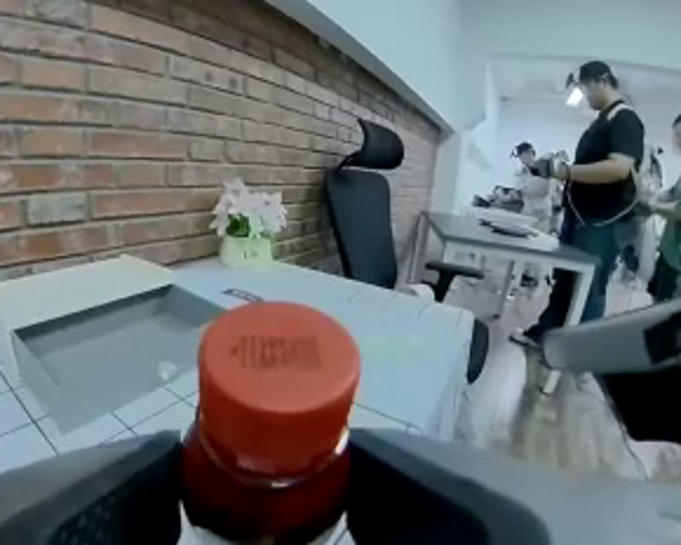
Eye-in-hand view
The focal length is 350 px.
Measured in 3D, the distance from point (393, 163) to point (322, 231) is 0.388 meters.
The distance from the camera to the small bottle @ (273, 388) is 0.066 meters.
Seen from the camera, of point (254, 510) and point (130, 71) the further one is point (130, 71).
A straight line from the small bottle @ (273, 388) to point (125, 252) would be 0.701 meters long.
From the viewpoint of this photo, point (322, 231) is 1.382 meters away.
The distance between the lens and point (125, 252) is 0.626 meters.
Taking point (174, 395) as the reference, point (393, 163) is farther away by 1.047 meters.
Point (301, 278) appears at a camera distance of 0.795 meters.
